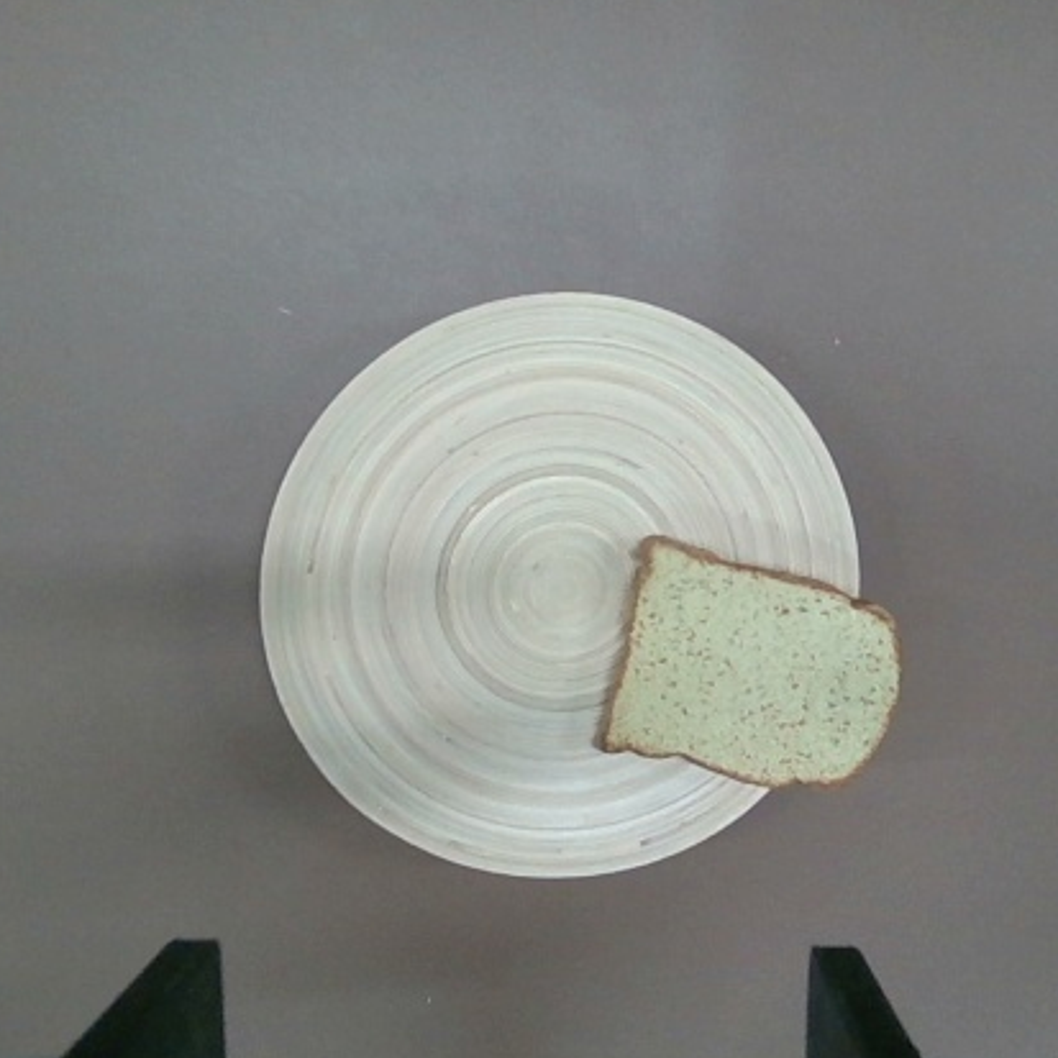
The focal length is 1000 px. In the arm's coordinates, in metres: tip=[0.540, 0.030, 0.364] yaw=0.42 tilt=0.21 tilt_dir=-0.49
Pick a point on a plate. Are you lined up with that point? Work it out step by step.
Plate: pixel (475, 490)
Where the gripper would land: (468, 538)
Gap right in the image: about 0.005 m
Gap up in the image: about 0.025 m
Image right, in the arm's axes = (cos(yaw), sin(yaw)) = (cos(0.42), sin(0.42)) = (0.913, 0.408)
Image up, in the arm's axes = (-sin(yaw), cos(yaw)) = (-0.408, 0.913)
Move = gap right * image right + gap up * image up = 0.005 * (0.913, 0.408) + 0.025 * (-0.408, 0.913) = (-0.006, 0.025) m
New position = tip + move = (0.540, 0.030) + (-0.006, 0.025) = (0.534, 0.055) m
Distance to move = sqrt((-0.006)^2 + 0.025^2) = 0.026 m
Lined up (within 0.02 m)? 0.026 >= 0.02, so no
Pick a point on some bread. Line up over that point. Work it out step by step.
Bread: pixel (759, 675)
Where the gripper would land: (468, 538)
Gap right in the image: about 0.143 m
Gap up in the image: about -0.070 m
Image right, in the arm's axes = (cos(yaw), sin(yaw)) = (cos(0.42), sin(0.42)) = (0.913, 0.408)
Image up, in the arm's axes = (-sin(yaw), cos(yaw)) = (-0.408, 0.913)
Move = gap right * image right + gap up * image up = 0.143 * (0.913, 0.408) + (-0.070) * (-0.408, 0.913) = (0.159, -0.006) m
New position = tip + move = (0.540, 0.030) + (0.159, -0.006) = (0.699, 0.024) m
Distance to move = sqrt(0.159^2 + (-0.006)^2) = 0.159 m
Lined up to begin with (within 0.02 m)? 0.159 >= 0.02, so no
